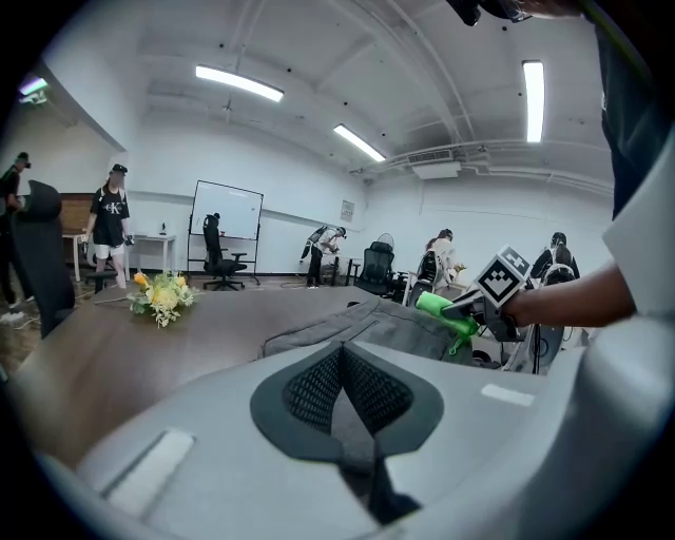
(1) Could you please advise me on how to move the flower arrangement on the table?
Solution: Gently, without crushing the petals.
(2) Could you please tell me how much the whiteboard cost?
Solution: Sorry, the photo can't tell me that.
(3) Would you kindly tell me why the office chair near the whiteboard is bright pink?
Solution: The office chair near the whiteboard is actually black, not pink.
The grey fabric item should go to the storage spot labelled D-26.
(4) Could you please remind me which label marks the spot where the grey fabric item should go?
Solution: It should go to the spot labelled D-26.
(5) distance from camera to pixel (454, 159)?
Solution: 2.27 metres
